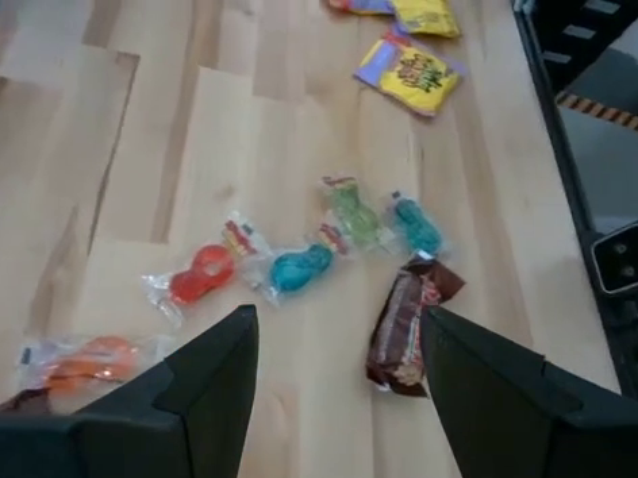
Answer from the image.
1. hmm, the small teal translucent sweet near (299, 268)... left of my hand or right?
I'm going with left.
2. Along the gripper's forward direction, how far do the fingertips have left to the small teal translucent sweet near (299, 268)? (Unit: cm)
That'd be 15.9cm.
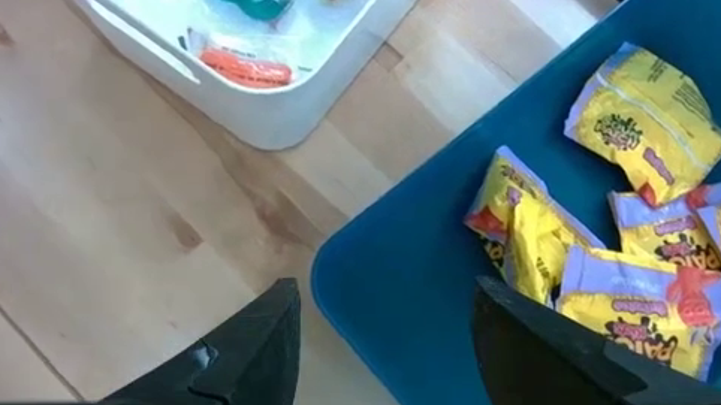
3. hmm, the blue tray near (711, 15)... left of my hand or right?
I'm going with right.
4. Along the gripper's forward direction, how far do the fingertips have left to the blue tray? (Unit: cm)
That'd be 17.1cm.
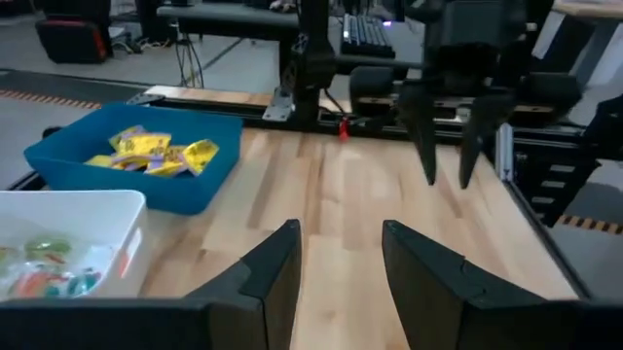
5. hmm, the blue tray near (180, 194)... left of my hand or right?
I'm going with left.
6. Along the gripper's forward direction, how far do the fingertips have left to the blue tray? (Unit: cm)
That'd be 28.1cm.
